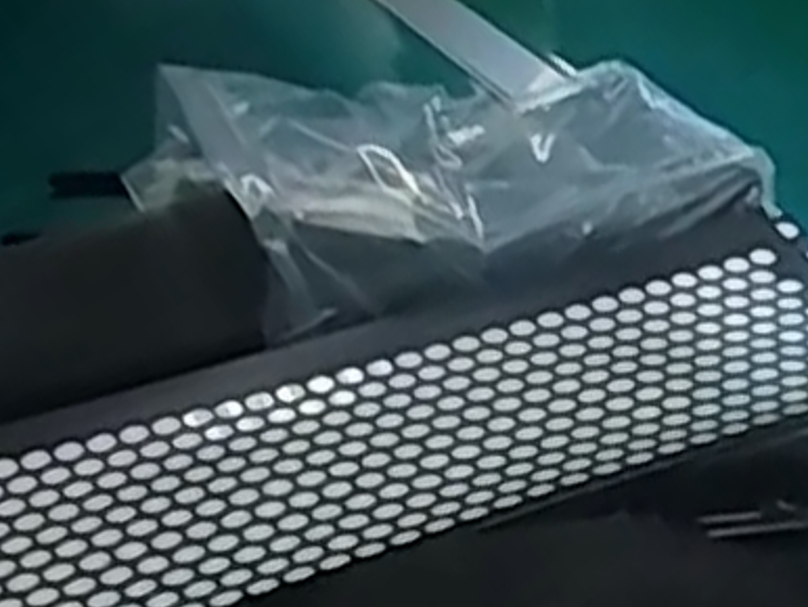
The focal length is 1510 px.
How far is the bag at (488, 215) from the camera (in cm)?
66.8
